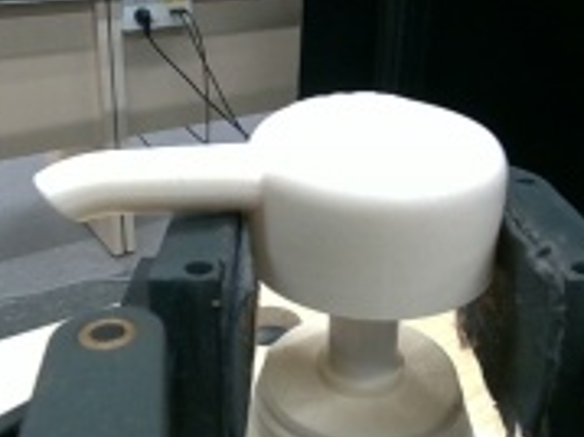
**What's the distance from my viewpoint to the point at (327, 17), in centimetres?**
141.2 centimetres

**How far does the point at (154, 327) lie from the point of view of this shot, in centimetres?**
7.4 centimetres

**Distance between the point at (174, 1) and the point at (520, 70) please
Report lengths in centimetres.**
79.2 centimetres

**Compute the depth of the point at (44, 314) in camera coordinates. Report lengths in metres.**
1.676 metres

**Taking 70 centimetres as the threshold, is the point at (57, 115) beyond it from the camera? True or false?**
True

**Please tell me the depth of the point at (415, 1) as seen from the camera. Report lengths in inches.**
53.9 inches

